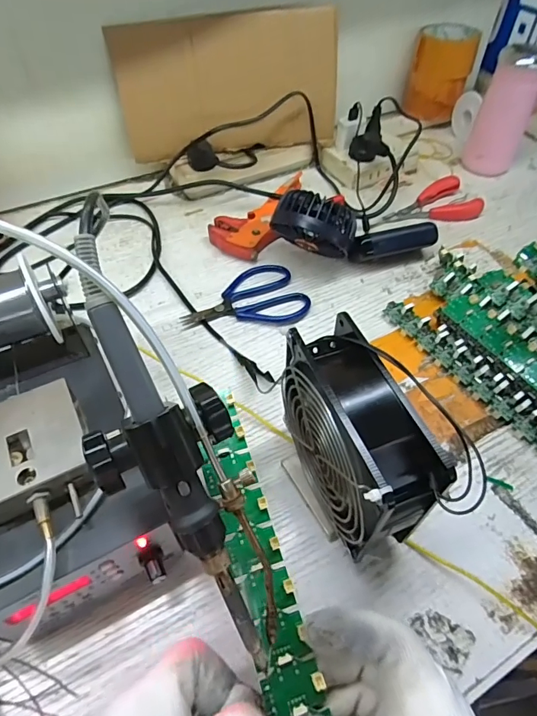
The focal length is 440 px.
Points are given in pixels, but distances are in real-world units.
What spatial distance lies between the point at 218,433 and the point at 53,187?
0.480m

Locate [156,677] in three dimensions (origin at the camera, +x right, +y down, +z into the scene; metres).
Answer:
(-0.052, 0.149, 0.207)

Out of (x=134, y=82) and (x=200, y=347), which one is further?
(x=134, y=82)

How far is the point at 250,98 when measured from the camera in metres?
0.550

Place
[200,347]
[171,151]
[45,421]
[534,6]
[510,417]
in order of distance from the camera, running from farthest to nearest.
[534,6] → [171,151] → [200,347] → [510,417] → [45,421]

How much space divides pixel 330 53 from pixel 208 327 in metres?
0.364

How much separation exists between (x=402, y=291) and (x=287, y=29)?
329mm

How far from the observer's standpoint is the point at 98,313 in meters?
0.190

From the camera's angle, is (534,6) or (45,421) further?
(534,6)

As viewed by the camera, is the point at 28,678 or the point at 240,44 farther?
the point at 240,44

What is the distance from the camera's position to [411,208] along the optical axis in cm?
55.2

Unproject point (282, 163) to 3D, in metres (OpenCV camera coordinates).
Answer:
(0.019, -0.261, 0.594)

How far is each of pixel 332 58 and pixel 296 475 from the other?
1.593 feet

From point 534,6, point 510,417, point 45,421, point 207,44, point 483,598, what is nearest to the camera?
point 45,421

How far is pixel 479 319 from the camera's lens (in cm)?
40.4

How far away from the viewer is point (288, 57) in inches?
20.73

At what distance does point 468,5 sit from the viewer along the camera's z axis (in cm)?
66.0

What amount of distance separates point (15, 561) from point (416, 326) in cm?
36.6

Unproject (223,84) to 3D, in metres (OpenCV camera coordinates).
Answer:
(-0.054, -0.330, 0.535)

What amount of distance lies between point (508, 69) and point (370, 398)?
1.693 ft

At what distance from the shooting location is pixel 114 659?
10.76 inches

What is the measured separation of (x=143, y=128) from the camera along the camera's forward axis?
1.753 ft

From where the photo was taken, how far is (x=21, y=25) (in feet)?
1.444
